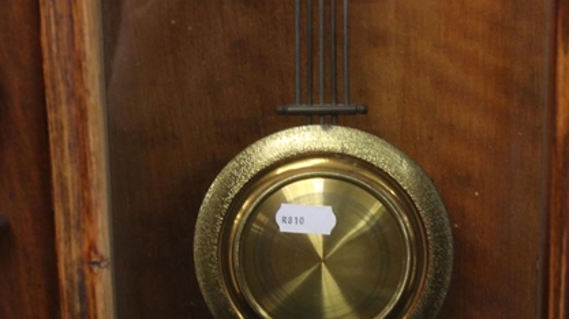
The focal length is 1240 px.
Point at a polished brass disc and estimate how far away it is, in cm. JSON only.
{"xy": [332, 265], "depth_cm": 54.6}
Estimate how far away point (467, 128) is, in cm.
55.4
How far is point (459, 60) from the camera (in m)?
0.549
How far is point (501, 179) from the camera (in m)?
0.558
